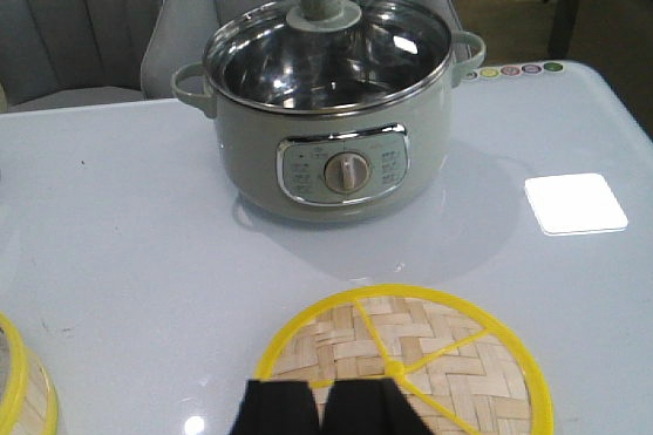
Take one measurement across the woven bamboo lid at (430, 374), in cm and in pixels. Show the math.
Actual span ≈ 21.0 cm
Edge pixels: (299, 314), (551, 431)
Span in pixels = sqrt((551 - 299)^2 + (431 - 314)^2) = 278 px
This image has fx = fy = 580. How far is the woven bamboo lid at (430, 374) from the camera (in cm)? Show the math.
Distance = focal length * actual span / span in pixels = 580 * 21.0 / 278 = 43.8 cm
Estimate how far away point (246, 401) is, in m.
0.104
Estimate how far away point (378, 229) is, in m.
0.586
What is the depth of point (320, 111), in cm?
48.5
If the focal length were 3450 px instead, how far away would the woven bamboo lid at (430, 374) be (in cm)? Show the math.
Distance = focal length * actual span / span in pixels = 3450 * 21.0 / 278 = 260.6 cm
